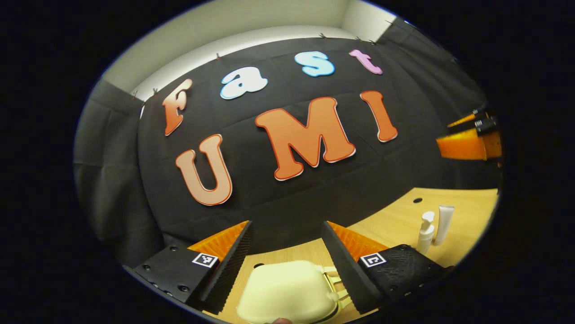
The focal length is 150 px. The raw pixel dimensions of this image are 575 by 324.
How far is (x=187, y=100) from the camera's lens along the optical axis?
51.0 cm

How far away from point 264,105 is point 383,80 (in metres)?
0.692

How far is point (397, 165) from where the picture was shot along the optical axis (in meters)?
0.560

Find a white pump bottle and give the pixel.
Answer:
(425, 234)

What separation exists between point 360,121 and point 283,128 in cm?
34.2

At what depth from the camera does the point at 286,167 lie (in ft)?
1.699

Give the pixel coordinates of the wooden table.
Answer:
(395, 220)

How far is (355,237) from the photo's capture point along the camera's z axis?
0.313 ft

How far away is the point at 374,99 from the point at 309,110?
0.347 m

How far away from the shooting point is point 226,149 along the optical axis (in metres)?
0.524

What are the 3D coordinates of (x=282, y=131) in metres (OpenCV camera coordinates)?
(-0.018, -0.136, 0.515)

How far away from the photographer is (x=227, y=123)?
52.3cm

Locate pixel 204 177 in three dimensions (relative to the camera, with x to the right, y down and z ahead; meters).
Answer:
(-0.348, 0.066, 0.523)

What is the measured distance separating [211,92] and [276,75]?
12.07 inches

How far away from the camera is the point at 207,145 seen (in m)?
0.515

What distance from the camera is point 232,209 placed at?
1.730ft

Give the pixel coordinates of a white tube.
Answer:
[443, 222]

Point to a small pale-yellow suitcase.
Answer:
(287, 292)
